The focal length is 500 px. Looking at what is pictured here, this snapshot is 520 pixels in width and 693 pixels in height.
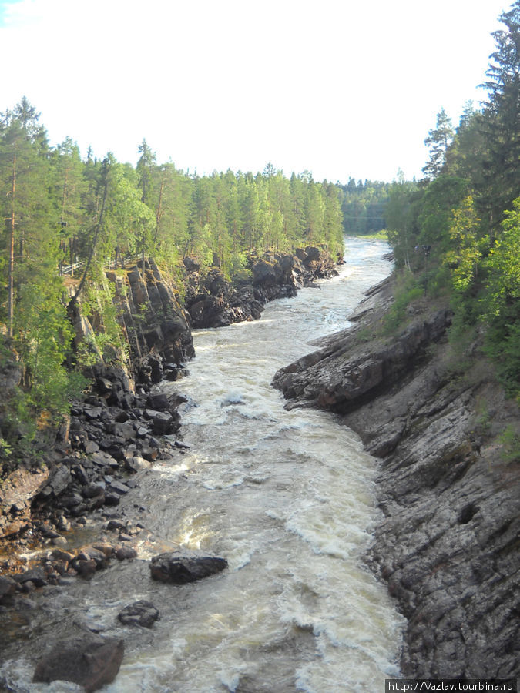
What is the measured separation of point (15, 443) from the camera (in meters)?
22.3

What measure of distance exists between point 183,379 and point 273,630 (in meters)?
28.6

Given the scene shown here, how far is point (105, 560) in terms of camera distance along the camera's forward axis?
1931 cm

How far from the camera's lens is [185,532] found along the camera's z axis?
21.6 m

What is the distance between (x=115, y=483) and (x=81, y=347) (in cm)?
1077

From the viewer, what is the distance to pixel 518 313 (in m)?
22.2

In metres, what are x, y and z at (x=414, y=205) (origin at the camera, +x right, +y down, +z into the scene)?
(16.61, -15.08, 53.72)

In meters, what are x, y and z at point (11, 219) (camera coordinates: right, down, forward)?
(-13.60, -6.97, 27.38)

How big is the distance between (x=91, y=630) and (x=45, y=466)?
31.4 feet

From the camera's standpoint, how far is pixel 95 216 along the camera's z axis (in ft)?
122

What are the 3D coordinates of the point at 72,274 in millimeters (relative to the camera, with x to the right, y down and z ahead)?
(-15365, -5888, 40938)

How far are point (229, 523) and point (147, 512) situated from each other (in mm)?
4036

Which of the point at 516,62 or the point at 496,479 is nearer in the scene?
the point at 496,479

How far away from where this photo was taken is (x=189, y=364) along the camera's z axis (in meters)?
47.0

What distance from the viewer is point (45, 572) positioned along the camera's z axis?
719 inches

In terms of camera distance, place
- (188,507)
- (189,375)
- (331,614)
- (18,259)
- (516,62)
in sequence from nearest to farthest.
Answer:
(331,614) < (188,507) < (18,259) < (516,62) < (189,375)

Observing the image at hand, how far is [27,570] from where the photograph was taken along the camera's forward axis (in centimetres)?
1827

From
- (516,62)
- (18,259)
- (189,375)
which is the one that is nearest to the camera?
(18,259)

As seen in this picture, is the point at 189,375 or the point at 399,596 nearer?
the point at 399,596

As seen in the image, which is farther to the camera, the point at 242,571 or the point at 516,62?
the point at 516,62

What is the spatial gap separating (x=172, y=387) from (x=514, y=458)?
28.0 metres

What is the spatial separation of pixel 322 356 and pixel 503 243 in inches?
780

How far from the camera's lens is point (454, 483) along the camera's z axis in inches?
822
